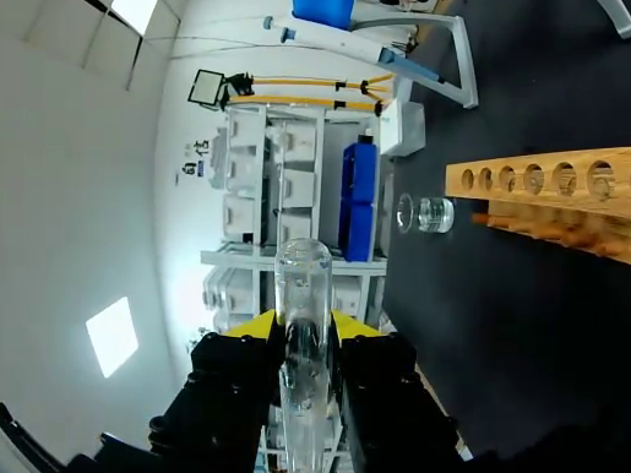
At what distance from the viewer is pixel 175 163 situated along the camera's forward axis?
7.405 ft

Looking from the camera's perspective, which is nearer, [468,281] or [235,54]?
[468,281]

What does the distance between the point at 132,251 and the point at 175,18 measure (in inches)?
104.53

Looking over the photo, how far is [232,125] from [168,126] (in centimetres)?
107.4

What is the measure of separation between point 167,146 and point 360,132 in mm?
1940

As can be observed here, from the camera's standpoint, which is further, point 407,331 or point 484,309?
point 407,331

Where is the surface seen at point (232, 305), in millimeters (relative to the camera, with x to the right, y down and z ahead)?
(-671, 571, 1981)

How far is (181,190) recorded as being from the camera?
2310mm

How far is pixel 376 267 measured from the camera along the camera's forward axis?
6.343ft

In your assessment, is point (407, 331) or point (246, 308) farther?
point (246, 308)

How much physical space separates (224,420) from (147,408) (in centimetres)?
329.6

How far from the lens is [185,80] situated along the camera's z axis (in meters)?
2.088

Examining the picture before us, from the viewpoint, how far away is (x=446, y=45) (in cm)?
32.8

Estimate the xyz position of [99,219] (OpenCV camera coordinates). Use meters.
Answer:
(-1.721, -0.098, 1.536)

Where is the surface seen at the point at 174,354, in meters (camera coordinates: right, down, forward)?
(-1.758, 1.537, 2.684)

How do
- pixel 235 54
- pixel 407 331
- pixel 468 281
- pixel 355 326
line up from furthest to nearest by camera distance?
pixel 235 54 → pixel 407 331 → pixel 468 281 → pixel 355 326

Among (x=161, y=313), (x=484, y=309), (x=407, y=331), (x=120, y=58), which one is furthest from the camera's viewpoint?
(x=161, y=313)

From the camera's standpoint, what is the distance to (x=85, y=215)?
1.352 metres

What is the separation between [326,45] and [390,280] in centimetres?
60.9

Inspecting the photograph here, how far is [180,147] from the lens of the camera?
2228 millimetres

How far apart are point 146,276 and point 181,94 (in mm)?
1944

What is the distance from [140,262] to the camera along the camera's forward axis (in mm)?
2175

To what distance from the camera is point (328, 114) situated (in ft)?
6.921
